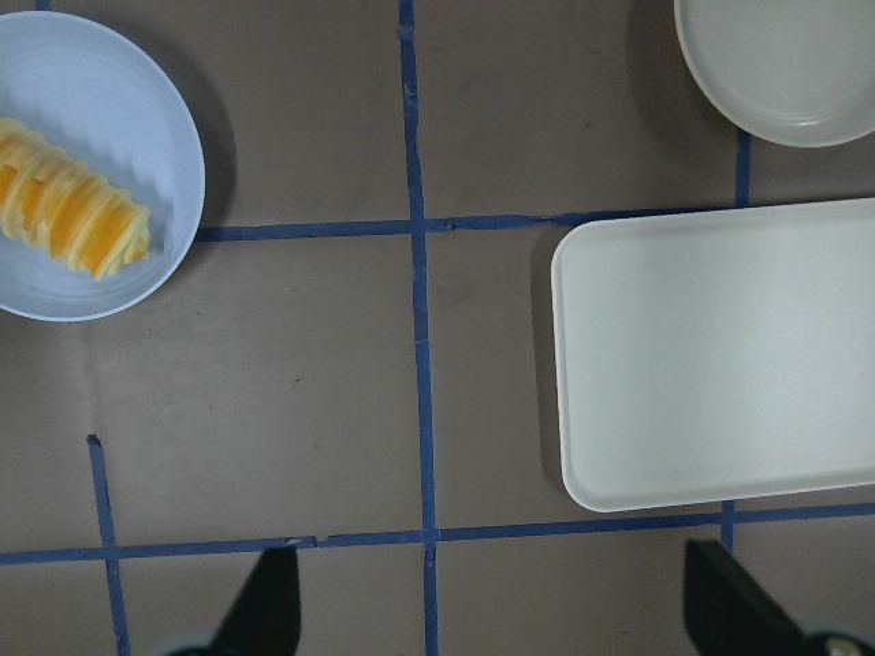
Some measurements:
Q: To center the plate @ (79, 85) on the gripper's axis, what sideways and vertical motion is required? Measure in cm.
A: 25.9cm to the left and 19.8cm up.
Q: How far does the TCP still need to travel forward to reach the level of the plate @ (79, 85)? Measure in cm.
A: 28.8cm.
